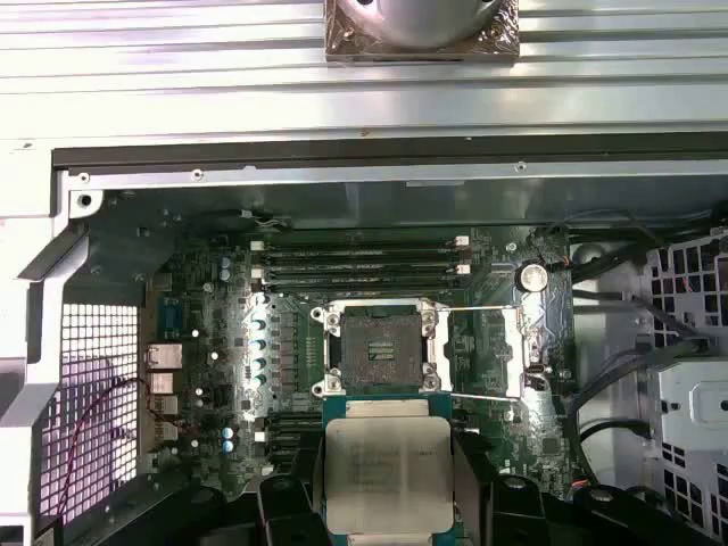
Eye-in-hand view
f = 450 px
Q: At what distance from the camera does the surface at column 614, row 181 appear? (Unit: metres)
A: about 0.200 m
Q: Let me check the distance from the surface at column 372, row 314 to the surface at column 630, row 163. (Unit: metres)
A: about 0.193 m
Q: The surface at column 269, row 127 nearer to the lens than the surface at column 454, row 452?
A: no
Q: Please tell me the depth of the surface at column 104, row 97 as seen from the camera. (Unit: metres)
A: about 0.373 m
